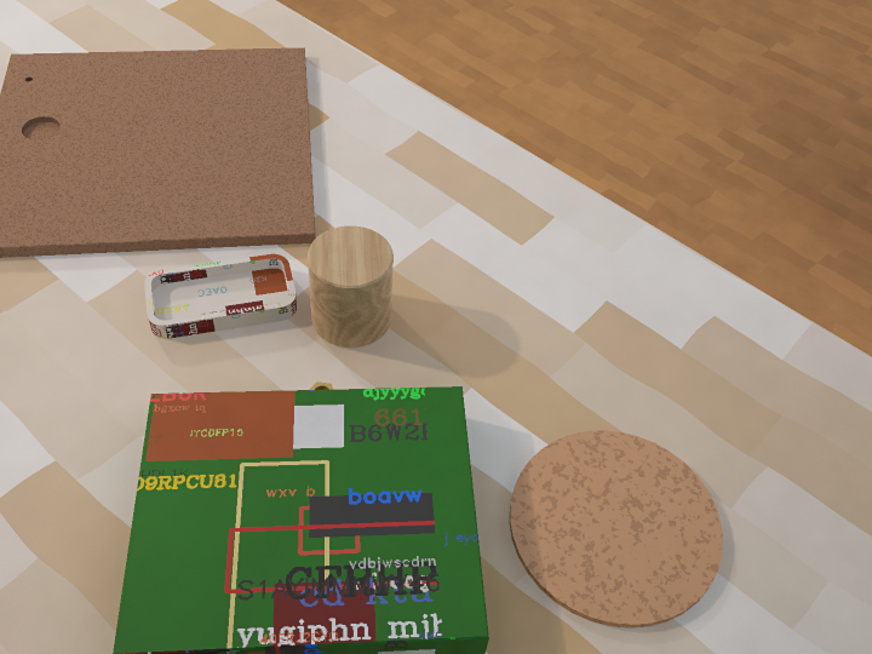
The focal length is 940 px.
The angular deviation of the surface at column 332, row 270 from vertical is 90 degrees.
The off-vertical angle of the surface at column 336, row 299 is 0 degrees.
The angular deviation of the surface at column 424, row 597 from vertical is 90 degrees.
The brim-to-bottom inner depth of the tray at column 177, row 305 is 0.8cm.
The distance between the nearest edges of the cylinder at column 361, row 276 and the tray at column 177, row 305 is 0.9cm.
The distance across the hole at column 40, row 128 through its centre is 2.3cm.
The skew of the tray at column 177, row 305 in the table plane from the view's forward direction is 72 degrees.
